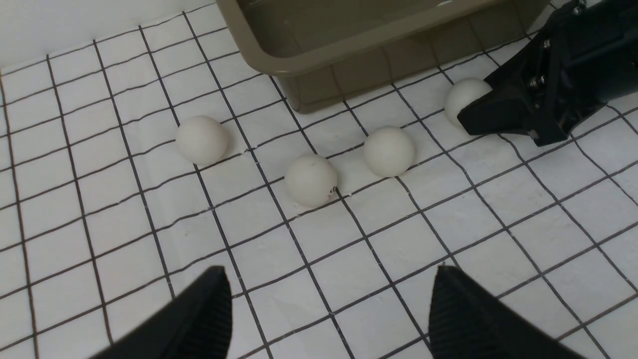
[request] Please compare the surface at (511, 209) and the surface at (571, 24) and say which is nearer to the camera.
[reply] surface at (571, 24)
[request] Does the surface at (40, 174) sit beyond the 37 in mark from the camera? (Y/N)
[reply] N.
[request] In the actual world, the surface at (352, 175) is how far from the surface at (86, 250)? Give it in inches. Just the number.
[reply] 8.5
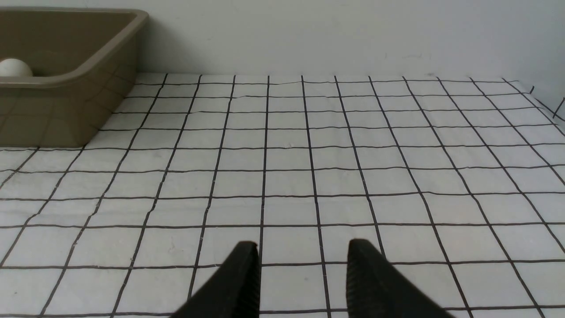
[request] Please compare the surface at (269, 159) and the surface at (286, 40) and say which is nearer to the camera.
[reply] surface at (269, 159)
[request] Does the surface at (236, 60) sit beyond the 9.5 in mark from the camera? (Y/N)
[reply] Y.
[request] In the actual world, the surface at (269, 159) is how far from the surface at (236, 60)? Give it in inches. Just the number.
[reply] 8.6
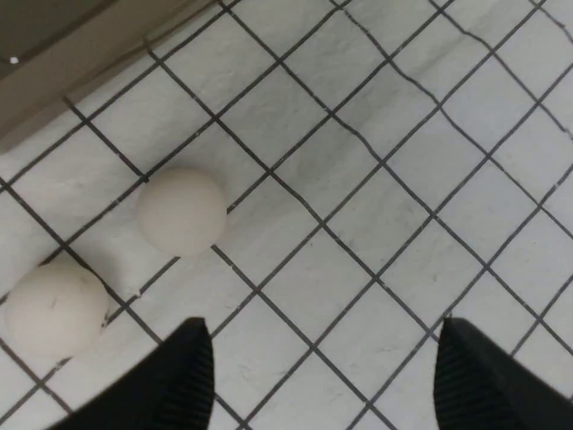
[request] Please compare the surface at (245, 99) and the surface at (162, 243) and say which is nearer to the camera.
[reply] surface at (162, 243)
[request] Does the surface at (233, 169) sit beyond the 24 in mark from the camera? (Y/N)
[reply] N.
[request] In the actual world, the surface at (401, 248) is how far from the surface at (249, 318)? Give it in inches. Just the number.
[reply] 3.5
